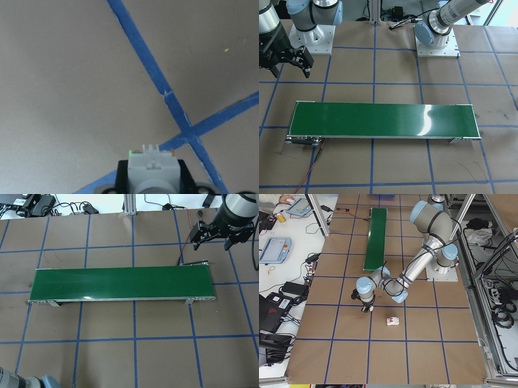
So how far away from us is the taped table at pixel column 51, row 74 in this picture? (in inches) Use a full sentence. Measured from the camera, the taped table at pixel column 51, row 74 is 8.9 inches away.
Pick the nearer of the point at column 37, row 173 and the point at column 177, row 2. Use a full sentence. Between the point at column 37, row 173 and the point at column 177, row 2, the lens is nearest to the point at column 177, row 2.
what is distance of the point at column 223, row 47 to the camera
(in inches) Use a full sentence. From where the picture was taken, the point at column 223, row 47 is about 8.6 inches away.
I need to know: is the point at column 199, row 107 over 4.2 inches from the camera? Reply YES or NO. YES
Along the viewing direction, how far away is the point at column 9, row 134? (in inches) Use a full sentence. In camera coordinates, the point at column 9, row 134 has a depth of 9.4 inches.
Could you estimate how far the point at column 10, row 177 is from the camera? (in inches) Use a full sentence. The point at column 10, row 177 appears at a camera distance of 9.8 inches.
How far is it from the taped table at pixel column 51, row 74 over to the point at column 177, row 2? (in inches) Use a full sentence. The distance separating the taped table at pixel column 51, row 74 and the point at column 177, row 2 is roughly 5.7 inches.
